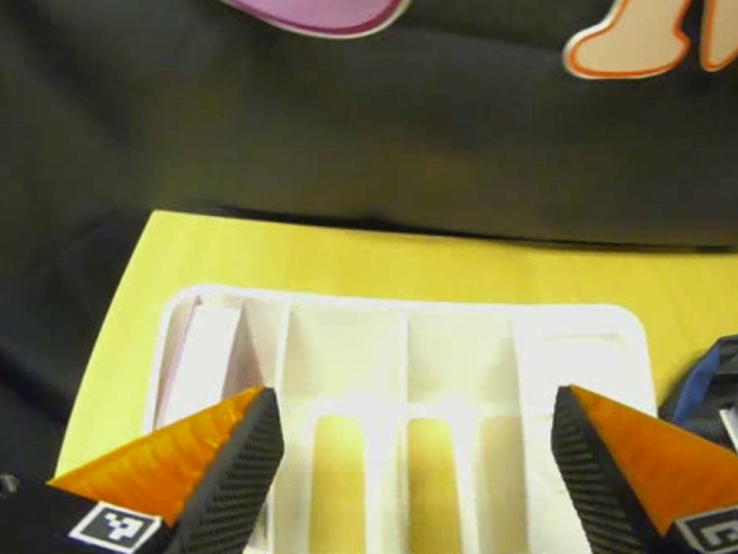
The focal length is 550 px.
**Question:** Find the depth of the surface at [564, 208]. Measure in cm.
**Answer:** 56.2 cm

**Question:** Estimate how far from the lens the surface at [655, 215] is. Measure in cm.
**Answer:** 56.9 cm

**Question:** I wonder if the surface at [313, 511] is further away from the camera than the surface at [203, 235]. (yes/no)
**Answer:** no

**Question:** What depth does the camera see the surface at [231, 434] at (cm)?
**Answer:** 12.8 cm

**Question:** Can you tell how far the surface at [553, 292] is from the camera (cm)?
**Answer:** 61.1 cm

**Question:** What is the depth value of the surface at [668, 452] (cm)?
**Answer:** 10.3 cm

